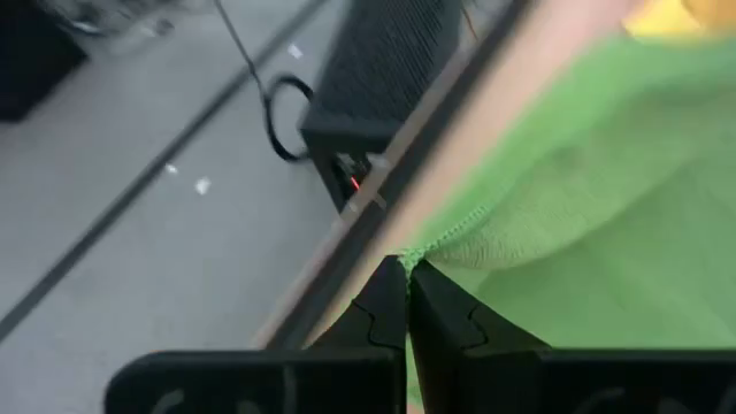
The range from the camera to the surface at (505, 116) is 12 inches.
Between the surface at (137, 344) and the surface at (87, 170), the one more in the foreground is the surface at (137, 344).
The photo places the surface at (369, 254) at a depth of 10 inches.
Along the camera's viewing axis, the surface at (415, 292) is 3 inches out.
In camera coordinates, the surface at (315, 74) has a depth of 60 inches.
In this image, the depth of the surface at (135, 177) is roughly 56 inches.
